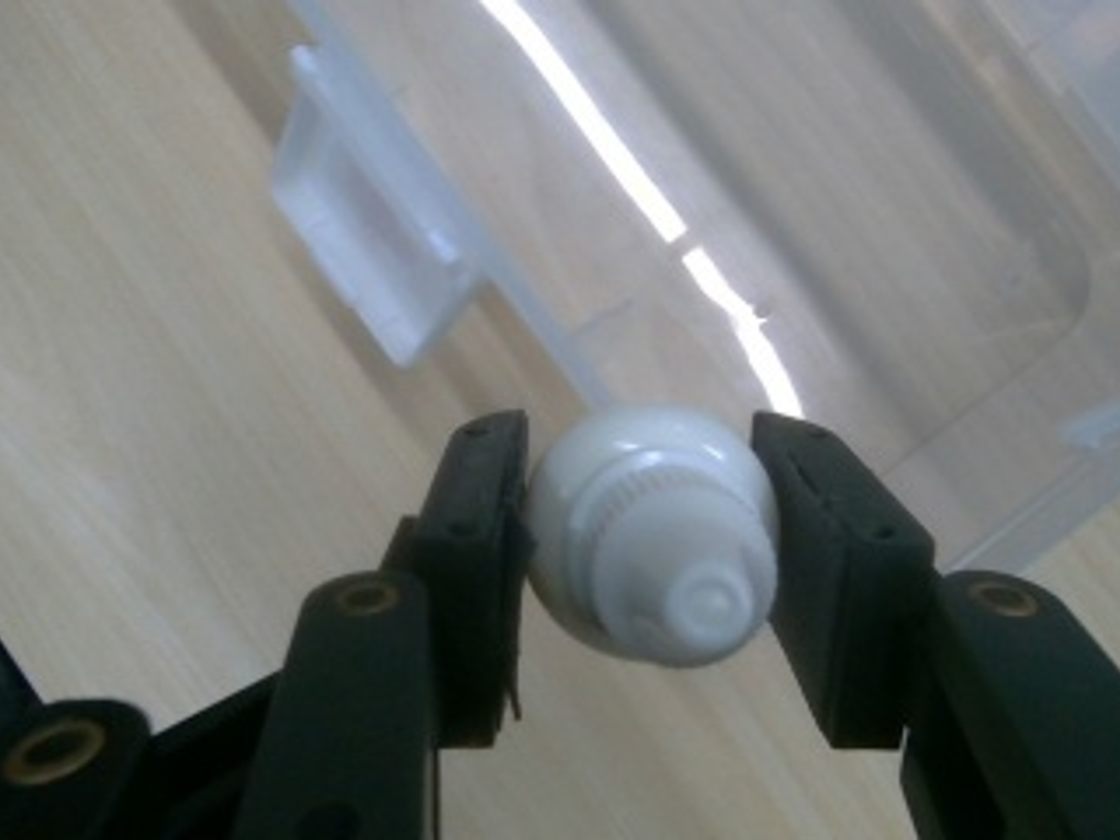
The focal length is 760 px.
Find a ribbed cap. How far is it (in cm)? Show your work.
Position in the image: (652, 533)
Opposite edges: (579, 565), (775, 565)
Span in pixels = 775 - 579 = 196 px
True span ≈ 2.0 cm
Distance = focal length * true span / span in pixels = 760 * 2.0 / 196 = 7.8 cm
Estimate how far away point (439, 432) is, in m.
0.27
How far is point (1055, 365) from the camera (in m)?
0.27
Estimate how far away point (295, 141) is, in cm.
20.5
